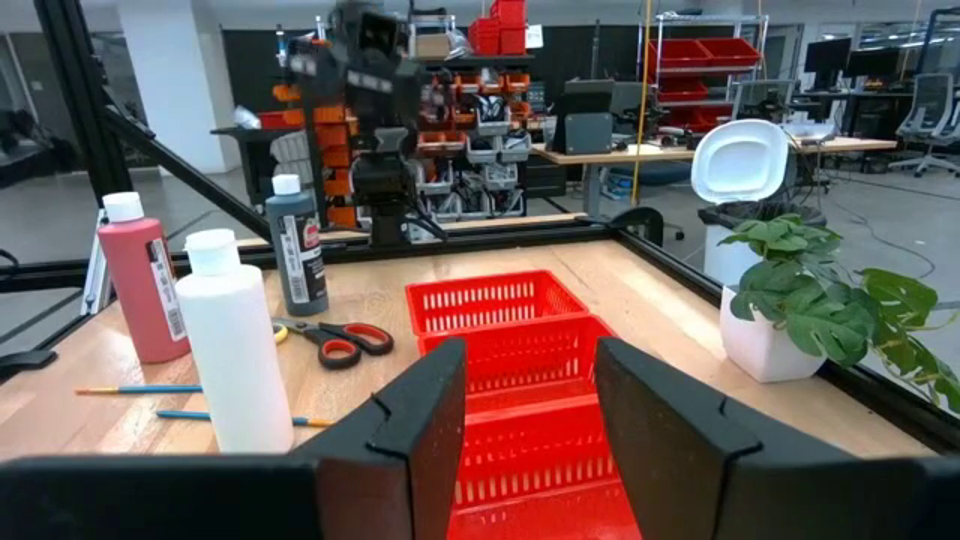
(1) fingers to the white bottle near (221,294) how far
Reply in plain English.
Solution: approx 245 millimeters
